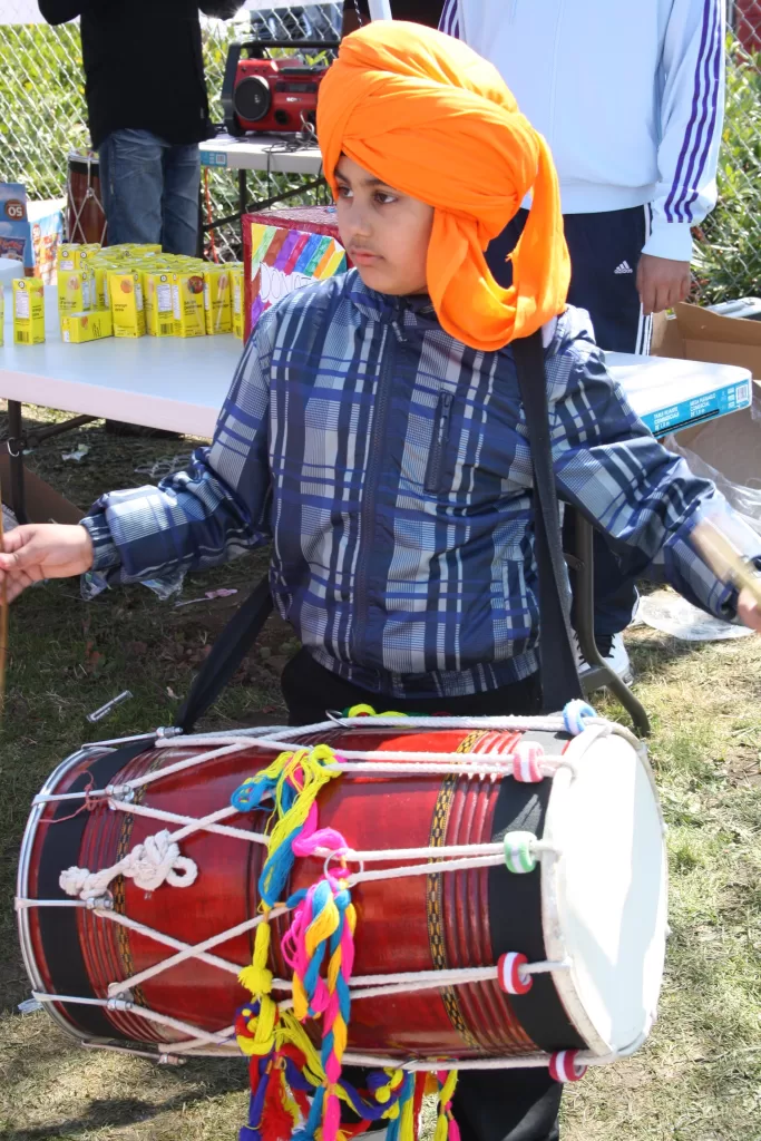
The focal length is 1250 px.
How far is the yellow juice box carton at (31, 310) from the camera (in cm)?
333.6
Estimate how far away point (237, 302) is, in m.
3.412
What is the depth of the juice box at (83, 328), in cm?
337.3
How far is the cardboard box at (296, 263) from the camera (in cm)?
279.7
